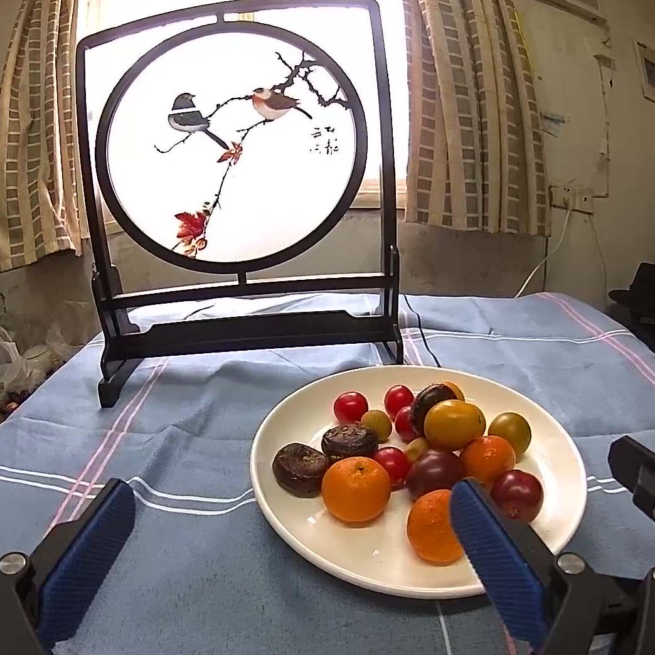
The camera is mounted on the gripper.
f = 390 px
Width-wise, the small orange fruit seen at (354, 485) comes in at 0.044 metres.
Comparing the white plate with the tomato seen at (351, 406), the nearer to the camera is the white plate.
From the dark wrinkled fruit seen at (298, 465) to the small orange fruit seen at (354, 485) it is 0.048 metres.
